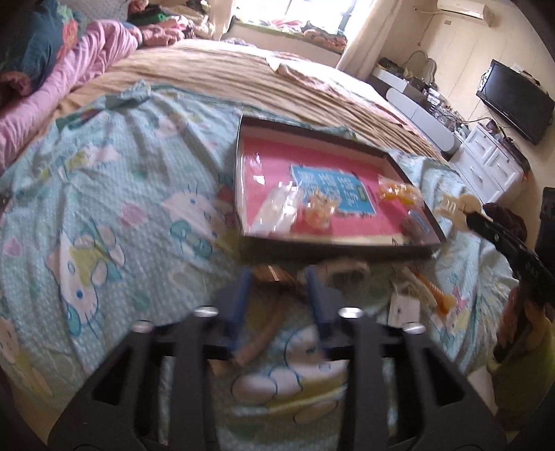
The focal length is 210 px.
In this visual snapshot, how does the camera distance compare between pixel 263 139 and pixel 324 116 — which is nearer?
pixel 263 139

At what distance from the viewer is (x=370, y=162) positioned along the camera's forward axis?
1.282ft

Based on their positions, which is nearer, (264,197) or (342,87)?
(264,197)

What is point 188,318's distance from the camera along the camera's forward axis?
7.2 centimetres

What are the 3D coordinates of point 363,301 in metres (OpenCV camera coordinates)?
(0.086, 0.080, 0.191)

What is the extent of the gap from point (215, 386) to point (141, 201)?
0.187 meters

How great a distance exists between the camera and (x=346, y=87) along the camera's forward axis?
0.894 m

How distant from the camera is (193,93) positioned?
15.69 inches

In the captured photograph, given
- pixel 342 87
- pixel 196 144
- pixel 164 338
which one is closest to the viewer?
pixel 164 338

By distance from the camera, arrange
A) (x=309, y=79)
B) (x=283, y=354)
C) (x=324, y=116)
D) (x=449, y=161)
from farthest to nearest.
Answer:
(x=449, y=161)
(x=309, y=79)
(x=324, y=116)
(x=283, y=354)

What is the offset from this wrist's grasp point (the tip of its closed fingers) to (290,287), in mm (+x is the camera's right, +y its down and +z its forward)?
(12, 22, 49)

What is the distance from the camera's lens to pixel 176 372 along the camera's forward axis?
0.149 ft

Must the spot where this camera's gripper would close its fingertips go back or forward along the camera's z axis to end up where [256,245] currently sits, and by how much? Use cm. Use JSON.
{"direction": "forward", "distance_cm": 3.9}

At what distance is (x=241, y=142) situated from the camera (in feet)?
1.006

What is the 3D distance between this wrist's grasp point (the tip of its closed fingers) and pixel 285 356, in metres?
0.068

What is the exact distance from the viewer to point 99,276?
0.424 feet

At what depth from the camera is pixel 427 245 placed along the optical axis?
228mm

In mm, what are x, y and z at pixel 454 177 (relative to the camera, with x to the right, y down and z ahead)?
(694, -173, 608)

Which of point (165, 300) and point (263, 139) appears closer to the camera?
point (165, 300)

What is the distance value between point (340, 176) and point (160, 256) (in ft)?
0.896

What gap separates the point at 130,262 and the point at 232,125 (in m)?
0.279

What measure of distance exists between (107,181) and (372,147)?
44.0 centimetres

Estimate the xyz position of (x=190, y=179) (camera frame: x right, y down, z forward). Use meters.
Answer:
(-0.099, -0.048, 0.228)

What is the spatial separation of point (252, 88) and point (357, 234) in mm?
494

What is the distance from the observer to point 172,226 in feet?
0.602

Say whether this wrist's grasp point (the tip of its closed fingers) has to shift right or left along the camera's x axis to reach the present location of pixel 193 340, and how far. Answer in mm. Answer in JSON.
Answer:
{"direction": "left", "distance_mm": 28}

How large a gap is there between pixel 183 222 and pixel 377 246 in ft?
0.627
